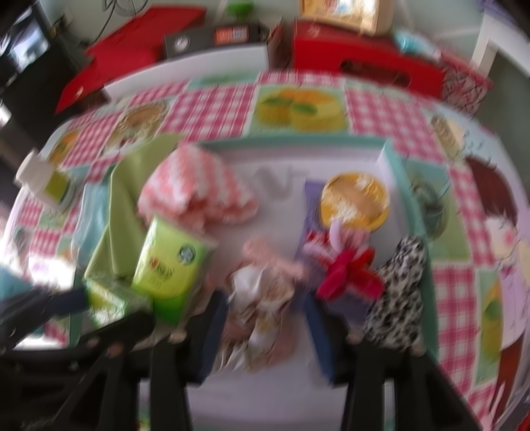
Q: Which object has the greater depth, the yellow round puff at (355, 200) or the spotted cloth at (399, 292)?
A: the yellow round puff
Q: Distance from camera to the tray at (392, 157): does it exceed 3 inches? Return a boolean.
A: true
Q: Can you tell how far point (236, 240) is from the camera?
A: ~7 inches
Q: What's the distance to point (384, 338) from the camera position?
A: ~4 inches
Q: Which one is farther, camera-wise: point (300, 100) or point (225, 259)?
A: point (300, 100)
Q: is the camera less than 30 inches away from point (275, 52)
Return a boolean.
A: true
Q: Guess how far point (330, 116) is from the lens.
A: ~9 inches
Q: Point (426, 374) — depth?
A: ~2 inches
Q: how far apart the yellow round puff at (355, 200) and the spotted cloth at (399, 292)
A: ~3 inches
